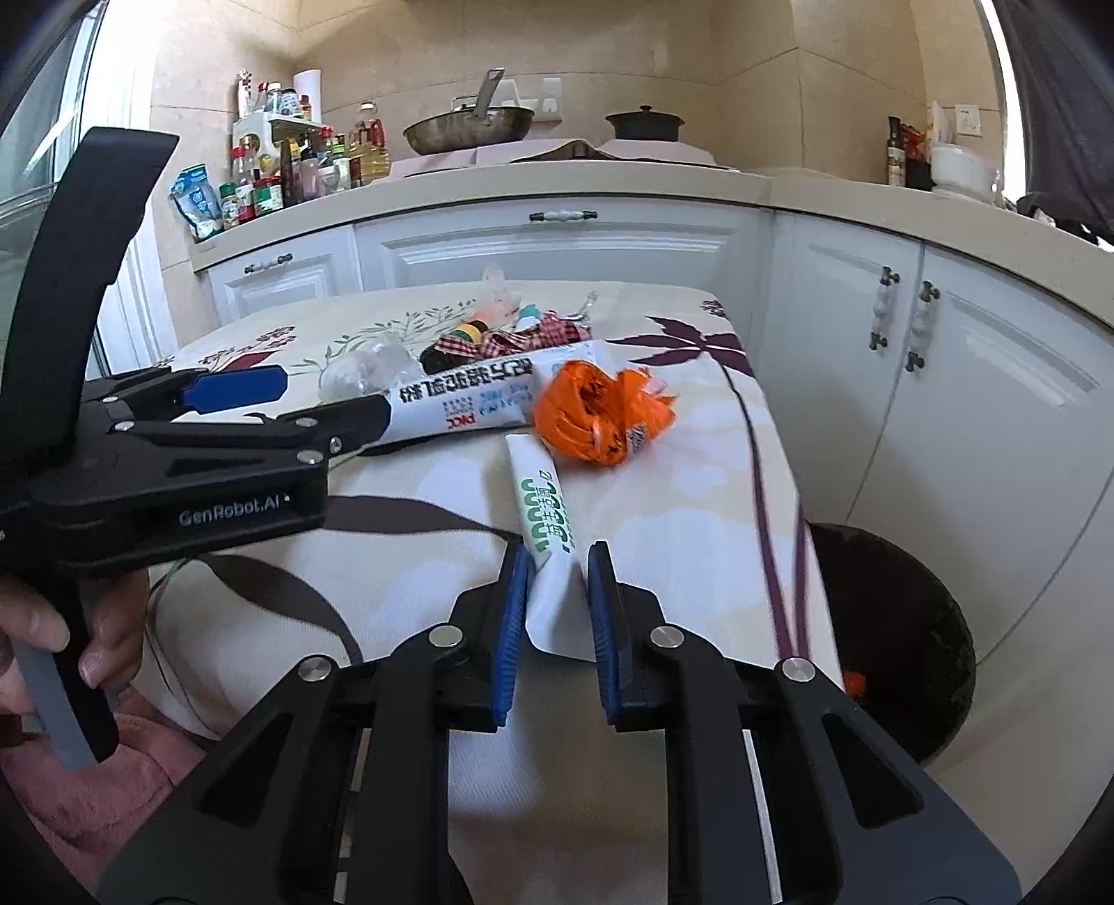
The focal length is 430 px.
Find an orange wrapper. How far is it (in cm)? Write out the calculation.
Position in the image: (593, 416)
Opposite edges: (535, 404), (670, 424)
Span in the image = √((670 - 535)² + (424 - 404)²) = 136 px
Actual span ≈ 5.5 cm
Distance from the camera = focal length × actual span / span in the image = 430 × 5.5 / 136 = 17.4 cm
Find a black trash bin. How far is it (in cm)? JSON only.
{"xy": [899, 626], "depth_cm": 30.8}
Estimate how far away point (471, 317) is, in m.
0.358
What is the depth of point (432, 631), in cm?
7.8
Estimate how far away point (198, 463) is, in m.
0.072
